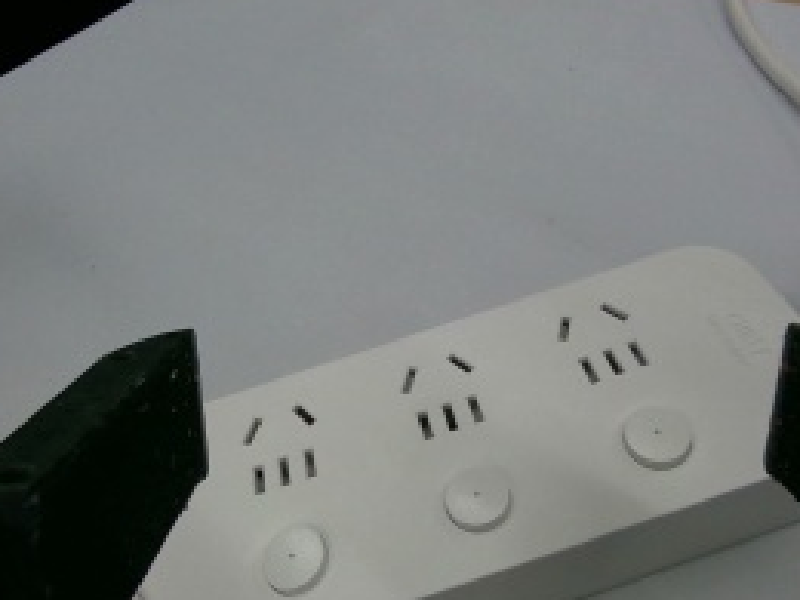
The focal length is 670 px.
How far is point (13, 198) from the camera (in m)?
0.318
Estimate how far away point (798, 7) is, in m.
0.293
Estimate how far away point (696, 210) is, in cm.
22.8
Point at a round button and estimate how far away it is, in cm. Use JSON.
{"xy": [656, 429], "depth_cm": 14.7}
